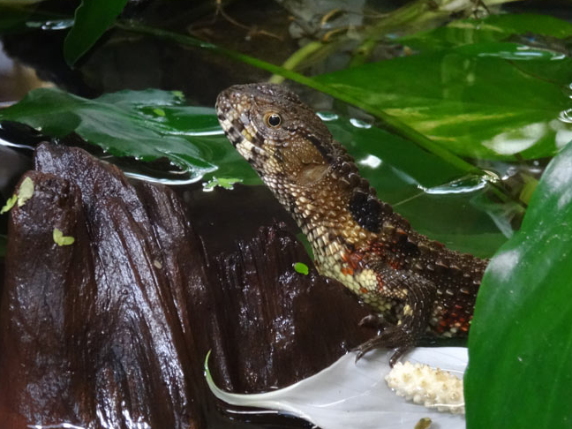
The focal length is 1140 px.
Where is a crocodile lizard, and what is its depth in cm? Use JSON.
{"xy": [351, 221], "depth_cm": 44.9}
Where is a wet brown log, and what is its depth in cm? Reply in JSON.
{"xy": [149, 308], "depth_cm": 37.6}
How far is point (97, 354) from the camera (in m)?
0.374
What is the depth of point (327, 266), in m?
0.458
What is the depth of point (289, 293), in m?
0.387
